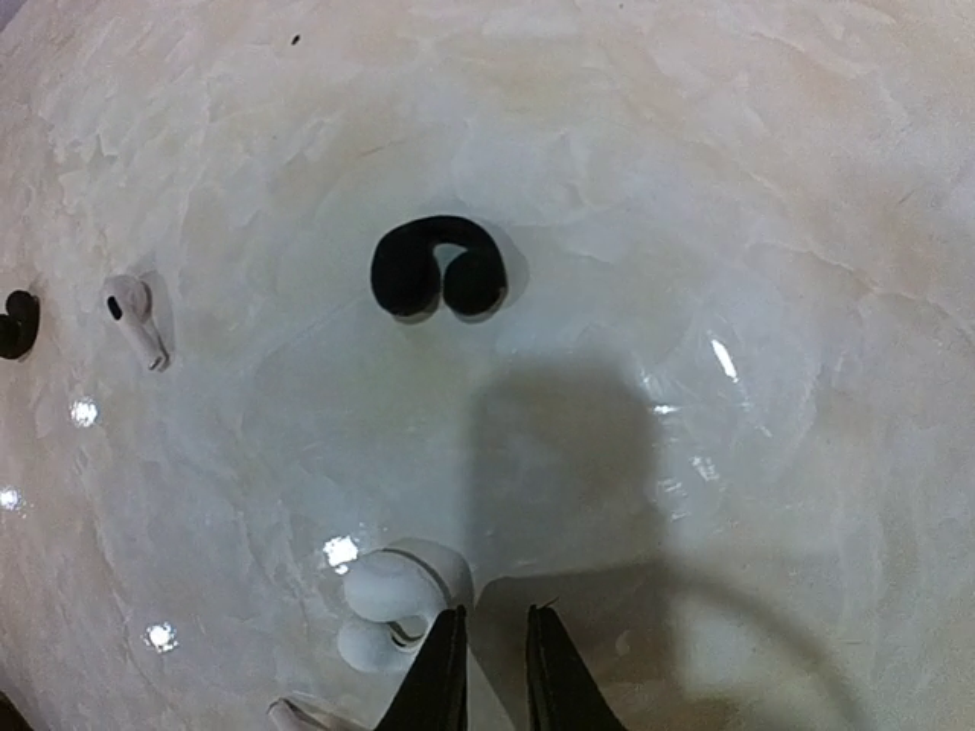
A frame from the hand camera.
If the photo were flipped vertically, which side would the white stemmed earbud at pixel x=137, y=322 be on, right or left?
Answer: left
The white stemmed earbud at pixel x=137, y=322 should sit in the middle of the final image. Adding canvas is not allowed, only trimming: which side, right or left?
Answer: right
